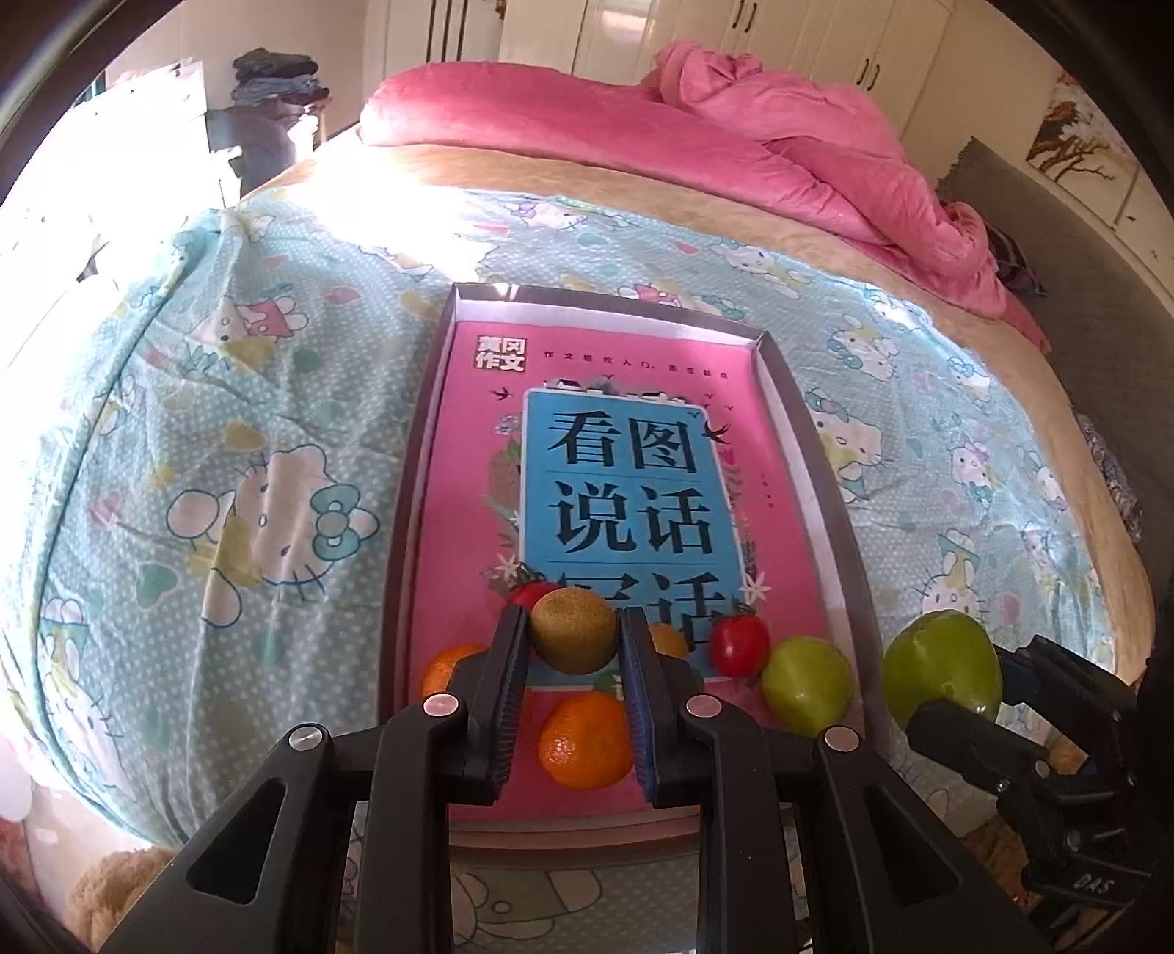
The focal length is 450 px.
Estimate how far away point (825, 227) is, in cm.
60.0
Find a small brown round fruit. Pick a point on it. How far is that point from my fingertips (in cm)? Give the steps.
Where the fingertips would meet: pixel (577, 620), depth ≈ 13.1 cm
Small brown round fruit: pixel (572, 624), depth ≈ 11.1 cm
Ahead = object depth - fingertip depth = 11.1 - 13.1 = -2.0 cm
Right of the fingertips ≈ -0.1 cm
Down from the fingertips ≈ -0.4 cm
Distance = √(ahead² + right² + down²) = √((-2.0)² + (-0.1)² + (-0.4)²) = 2.0 cm
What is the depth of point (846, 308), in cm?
43.7
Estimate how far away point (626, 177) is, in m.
0.520
